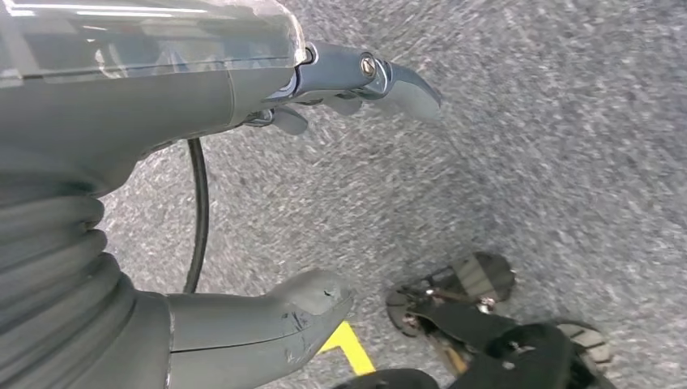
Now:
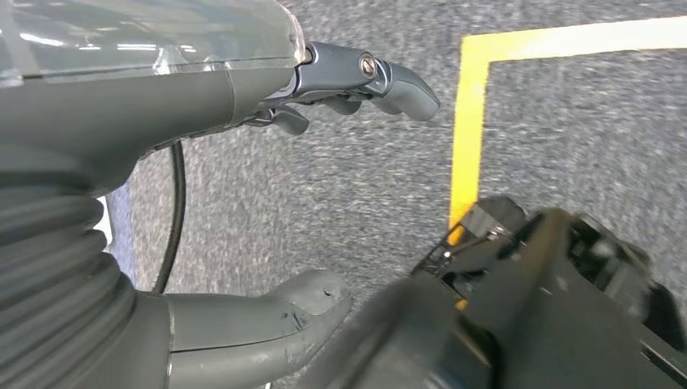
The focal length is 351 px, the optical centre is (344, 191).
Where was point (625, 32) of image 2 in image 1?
out of view
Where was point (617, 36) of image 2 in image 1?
out of view
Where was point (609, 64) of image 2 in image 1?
out of view
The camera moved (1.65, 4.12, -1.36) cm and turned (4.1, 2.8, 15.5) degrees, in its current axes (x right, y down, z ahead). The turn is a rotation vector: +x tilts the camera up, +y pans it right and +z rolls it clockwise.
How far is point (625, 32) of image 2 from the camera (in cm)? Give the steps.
In image 1: out of view, so can't triangulate
Estimated depth ≈ 22.6 cm
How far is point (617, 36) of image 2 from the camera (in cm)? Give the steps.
In image 1: out of view, so can't triangulate
Estimated depth ≈ 22.7 cm
